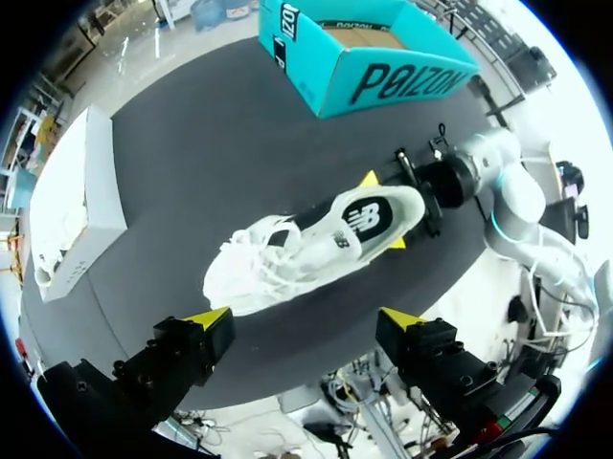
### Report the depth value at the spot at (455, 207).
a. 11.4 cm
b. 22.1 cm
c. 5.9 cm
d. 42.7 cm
b

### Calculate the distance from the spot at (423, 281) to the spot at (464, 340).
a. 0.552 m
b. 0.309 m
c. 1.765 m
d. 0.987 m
c

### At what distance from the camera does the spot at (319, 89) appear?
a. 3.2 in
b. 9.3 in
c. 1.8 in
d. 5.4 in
b

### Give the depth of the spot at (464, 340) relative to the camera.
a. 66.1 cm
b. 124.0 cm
b

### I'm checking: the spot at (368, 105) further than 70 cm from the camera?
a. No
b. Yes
a

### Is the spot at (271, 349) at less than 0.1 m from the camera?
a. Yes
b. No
b

